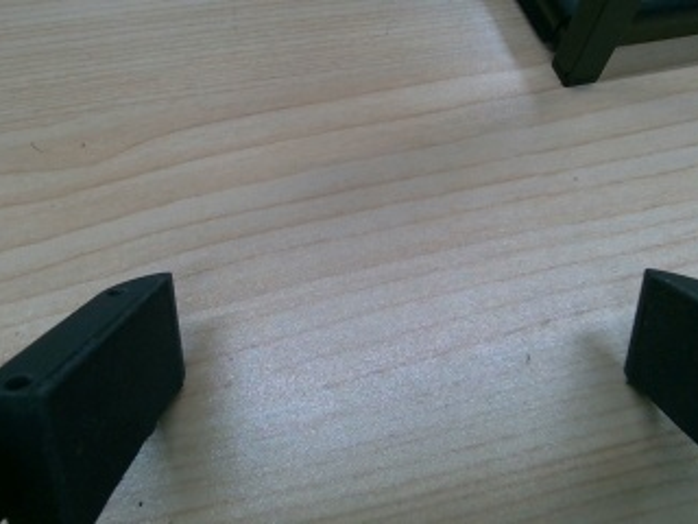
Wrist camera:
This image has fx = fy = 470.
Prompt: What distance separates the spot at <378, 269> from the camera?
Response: About 8.8 centimeters

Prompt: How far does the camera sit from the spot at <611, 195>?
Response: About 9.5 centimeters

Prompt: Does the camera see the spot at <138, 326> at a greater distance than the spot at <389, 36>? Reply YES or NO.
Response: NO

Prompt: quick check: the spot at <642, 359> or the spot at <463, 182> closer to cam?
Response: The spot at <642, 359>

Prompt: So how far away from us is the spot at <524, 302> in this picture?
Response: About 8.5 centimeters

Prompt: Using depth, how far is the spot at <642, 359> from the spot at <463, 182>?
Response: About 4.6 centimeters

